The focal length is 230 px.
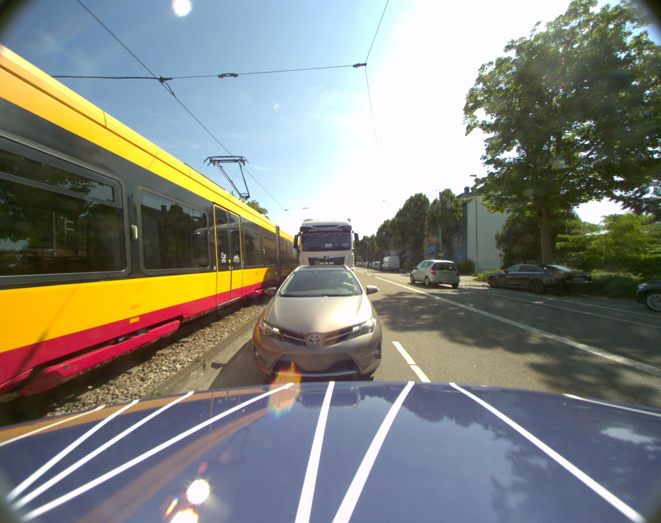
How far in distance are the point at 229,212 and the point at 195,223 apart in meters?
1.52

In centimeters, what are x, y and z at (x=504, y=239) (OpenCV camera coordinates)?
(1519, -192, 2038)

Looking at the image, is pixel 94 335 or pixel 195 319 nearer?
pixel 94 335

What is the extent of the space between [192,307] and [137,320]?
1.25 m

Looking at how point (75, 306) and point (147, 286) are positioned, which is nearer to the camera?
point (75, 306)

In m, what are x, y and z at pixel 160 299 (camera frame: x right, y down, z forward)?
(-2.67, 0.60, 3.70)

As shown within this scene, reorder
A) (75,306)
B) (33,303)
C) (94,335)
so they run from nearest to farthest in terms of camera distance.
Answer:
(33,303) → (75,306) → (94,335)

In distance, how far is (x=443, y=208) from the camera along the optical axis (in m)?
30.0

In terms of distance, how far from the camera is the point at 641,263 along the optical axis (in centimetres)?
1230

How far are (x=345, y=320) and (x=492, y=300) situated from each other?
363 inches

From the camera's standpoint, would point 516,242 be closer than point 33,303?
No

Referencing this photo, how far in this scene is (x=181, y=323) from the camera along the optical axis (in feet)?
13.8

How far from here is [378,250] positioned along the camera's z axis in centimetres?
7108

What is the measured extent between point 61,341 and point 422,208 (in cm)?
4280

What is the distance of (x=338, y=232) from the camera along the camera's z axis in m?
10.1

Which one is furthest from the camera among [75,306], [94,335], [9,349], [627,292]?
[627,292]

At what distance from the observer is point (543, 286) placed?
10784 millimetres

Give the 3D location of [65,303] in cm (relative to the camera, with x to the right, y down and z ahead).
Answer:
(-269, 42, 240)

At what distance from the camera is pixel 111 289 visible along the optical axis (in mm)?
2881

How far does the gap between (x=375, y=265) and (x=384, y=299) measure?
46261 mm

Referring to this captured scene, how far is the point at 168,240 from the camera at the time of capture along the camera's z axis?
14.1ft

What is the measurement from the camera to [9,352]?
1998 millimetres

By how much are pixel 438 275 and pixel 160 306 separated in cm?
1159
